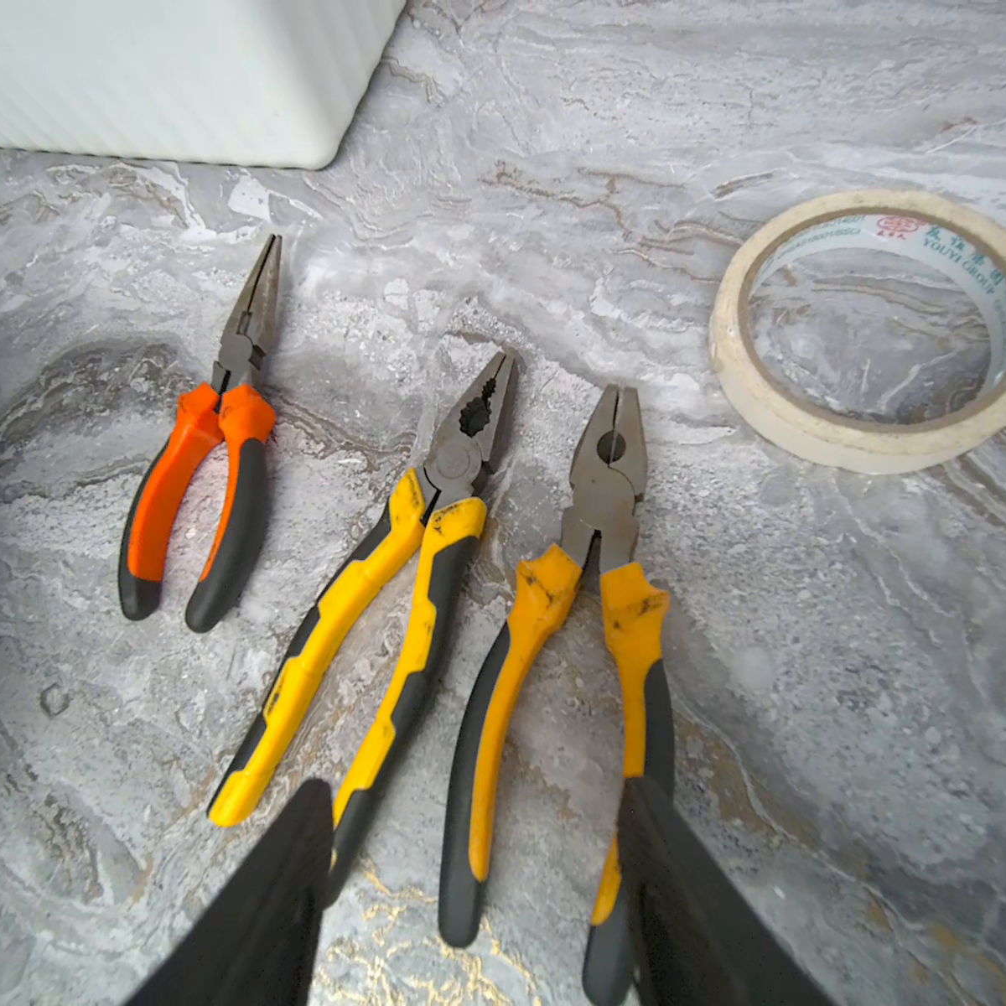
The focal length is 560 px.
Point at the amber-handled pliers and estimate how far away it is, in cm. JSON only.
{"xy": [223, 410], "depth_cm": 22.3}
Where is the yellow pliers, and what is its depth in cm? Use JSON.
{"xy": [435, 511], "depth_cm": 19.5}
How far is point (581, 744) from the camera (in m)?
0.176
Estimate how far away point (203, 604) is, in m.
0.203
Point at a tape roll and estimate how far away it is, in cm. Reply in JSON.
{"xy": [916, 225], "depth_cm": 20.2}
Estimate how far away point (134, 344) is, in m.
0.276
